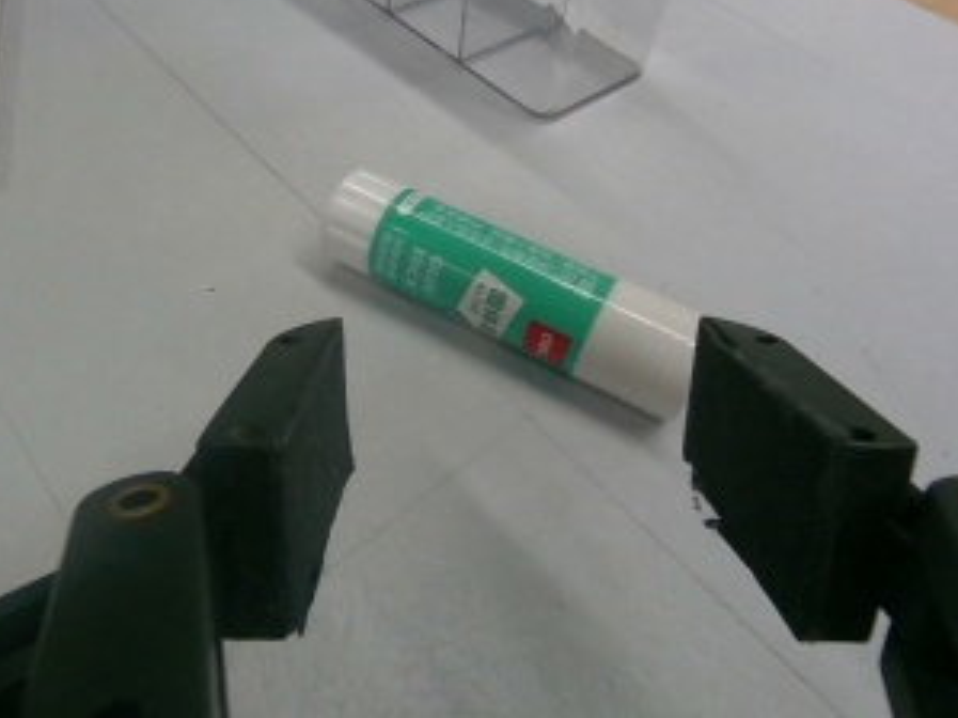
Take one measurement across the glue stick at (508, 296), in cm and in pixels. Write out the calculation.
True size: about 2.3 cm
Edge pixels: (491, 334), (534, 245)
Apparent size = sqrt((534 - 491)^2 + (334 - 245)^2) = 99 px
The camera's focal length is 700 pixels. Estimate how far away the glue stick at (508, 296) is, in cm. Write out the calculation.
Distance from the camera = focal length * true size / apparent size = 700 * 2.3 / 99 = 16.3 cm
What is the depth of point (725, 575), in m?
0.15
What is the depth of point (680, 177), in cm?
22.6
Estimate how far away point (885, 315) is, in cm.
19.7
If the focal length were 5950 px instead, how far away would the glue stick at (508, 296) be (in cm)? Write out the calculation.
Distance from the camera = focal length * true size / apparent size = 5950 * 2.3 / 99 = 138.2 cm
